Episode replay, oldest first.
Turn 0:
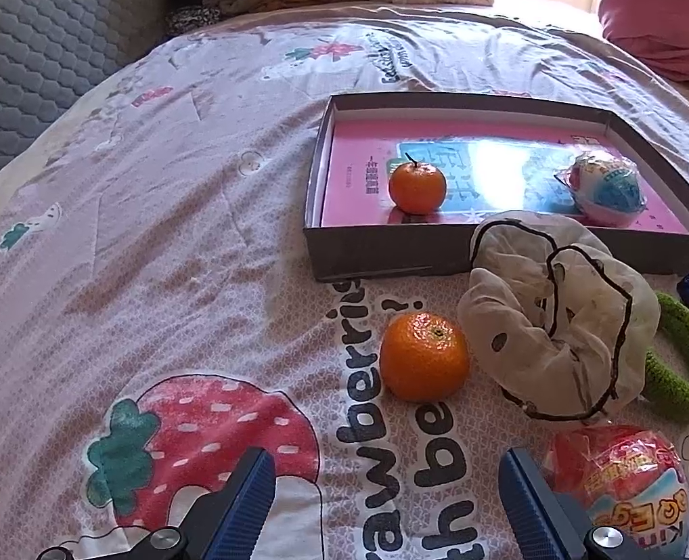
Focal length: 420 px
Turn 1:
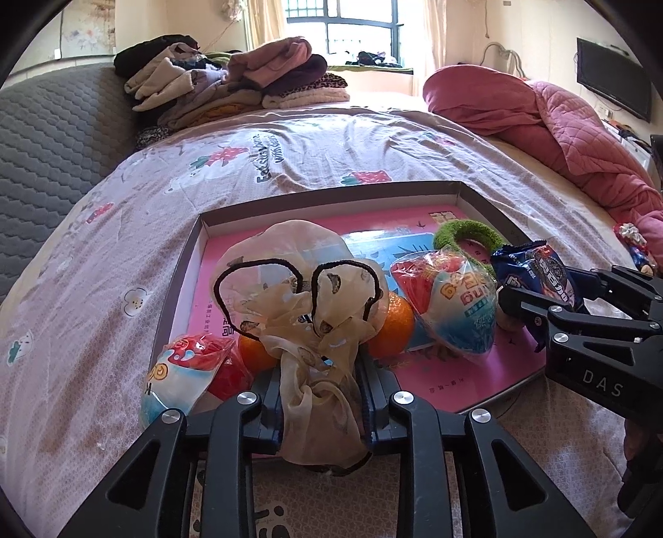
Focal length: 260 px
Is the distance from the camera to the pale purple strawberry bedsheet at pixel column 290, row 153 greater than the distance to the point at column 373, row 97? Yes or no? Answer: no
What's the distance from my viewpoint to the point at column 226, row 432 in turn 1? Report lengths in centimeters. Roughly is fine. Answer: 6 cm
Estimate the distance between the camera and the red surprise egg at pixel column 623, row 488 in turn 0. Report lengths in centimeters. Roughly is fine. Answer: 10 cm
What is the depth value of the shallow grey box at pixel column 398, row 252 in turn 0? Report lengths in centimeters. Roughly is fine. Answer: 23 cm
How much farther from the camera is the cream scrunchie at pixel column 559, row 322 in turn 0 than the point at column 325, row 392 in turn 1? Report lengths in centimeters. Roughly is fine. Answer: 7 cm
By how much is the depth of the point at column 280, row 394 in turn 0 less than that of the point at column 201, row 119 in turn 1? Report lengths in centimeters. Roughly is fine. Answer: 64 cm
